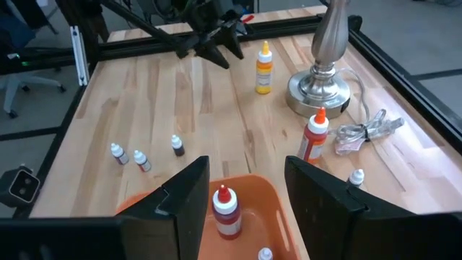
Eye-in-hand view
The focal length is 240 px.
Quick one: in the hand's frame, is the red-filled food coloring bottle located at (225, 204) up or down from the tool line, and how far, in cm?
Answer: 12 centimetres down
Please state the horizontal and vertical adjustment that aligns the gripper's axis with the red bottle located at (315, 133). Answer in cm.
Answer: 11 centimetres to the right, then 7 centimetres down
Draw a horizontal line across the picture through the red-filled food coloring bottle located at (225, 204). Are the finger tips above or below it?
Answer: Above
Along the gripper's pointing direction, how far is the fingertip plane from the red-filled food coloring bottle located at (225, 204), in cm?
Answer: ~12 centimetres
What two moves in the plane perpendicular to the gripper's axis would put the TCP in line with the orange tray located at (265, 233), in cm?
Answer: 4 centimetres to the right, then 20 centimetres down
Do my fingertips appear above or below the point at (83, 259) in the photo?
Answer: Above
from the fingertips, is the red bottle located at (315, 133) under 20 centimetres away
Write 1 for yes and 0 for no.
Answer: 0
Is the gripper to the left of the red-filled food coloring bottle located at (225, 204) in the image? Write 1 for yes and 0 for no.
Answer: 0
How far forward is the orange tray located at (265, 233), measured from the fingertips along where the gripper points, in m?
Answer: ~0.16 metres
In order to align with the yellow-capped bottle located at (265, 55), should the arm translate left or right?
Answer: Right
